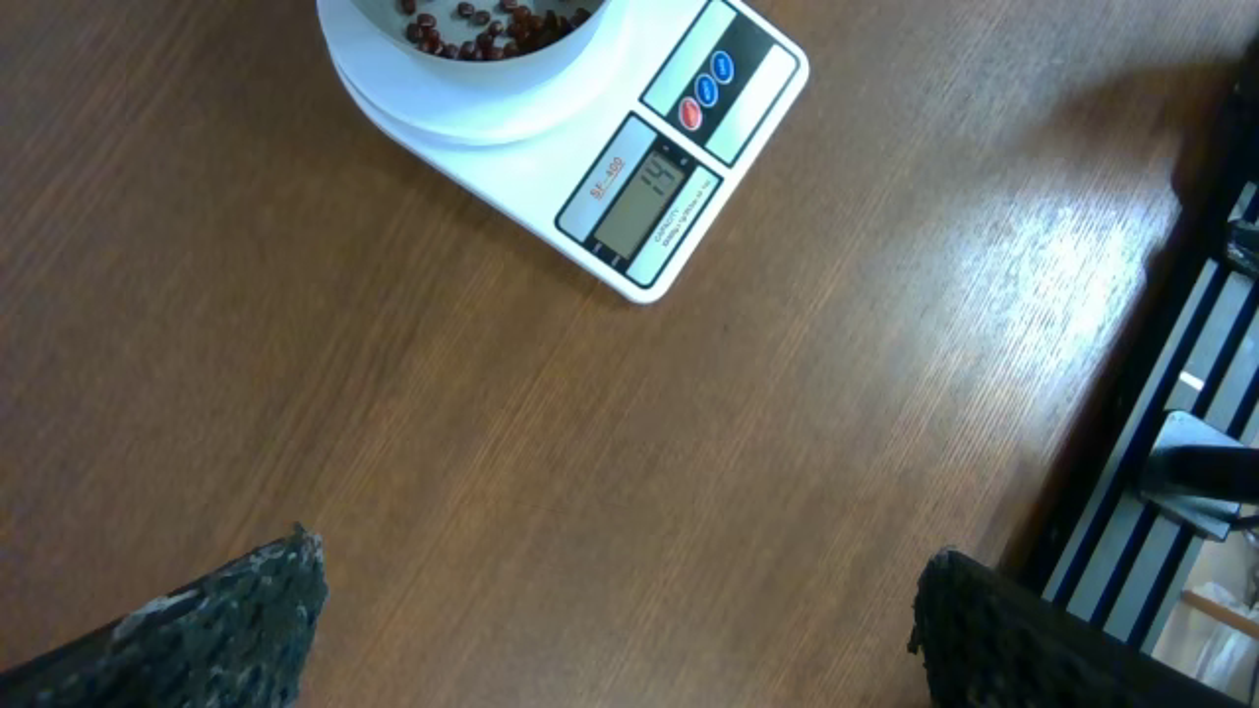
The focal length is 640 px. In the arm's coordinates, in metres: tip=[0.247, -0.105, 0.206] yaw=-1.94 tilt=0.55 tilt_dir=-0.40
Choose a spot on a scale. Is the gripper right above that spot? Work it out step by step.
Scale: pixel (600, 134)
Spot straight below the gripper: (619, 465)
Error right in the picture ≈ -0.012 m
Error up in the picture ≈ 0.157 m
Picture right, in the arm's axes = (cos(yaw), sin(yaw)) = (cos(-1.94), sin(-1.94)) = (-0.361, -0.933)
Picture up, in the arm's axes = (-sin(yaw), cos(yaw)) = (0.933, -0.361)
Move = error right · picture right + error up · picture up = -0.012 · (-0.361, -0.933) + 0.157 · (0.933, -0.361) = (0.151, -0.045) m
Target = tip + move = (0.247, -0.105) + (0.151, -0.045) = (0.398, -0.150) m
Length of the move = √(0.151² + (-0.045)²) = 0.158 m
Lined up (within 0.02 m)? 0.158 ≥ 0.02, so no
